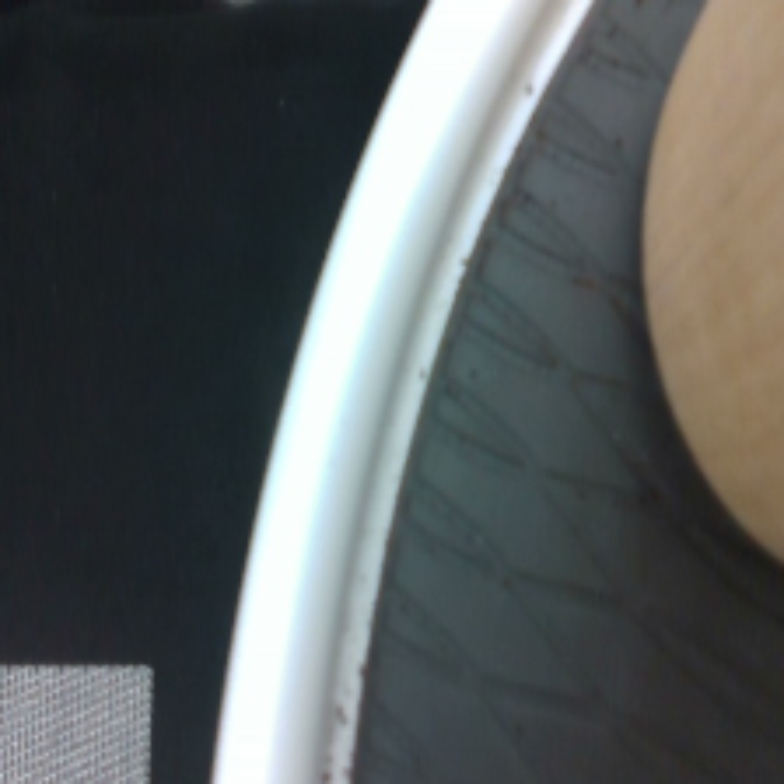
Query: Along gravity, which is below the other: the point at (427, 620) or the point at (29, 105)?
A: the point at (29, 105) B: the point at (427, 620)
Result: A: the point at (29, 105)
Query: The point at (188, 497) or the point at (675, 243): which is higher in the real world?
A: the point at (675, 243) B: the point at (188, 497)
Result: A: the point at (675, 243)
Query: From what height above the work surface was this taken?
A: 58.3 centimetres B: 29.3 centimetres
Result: B: 29.3 centimetres
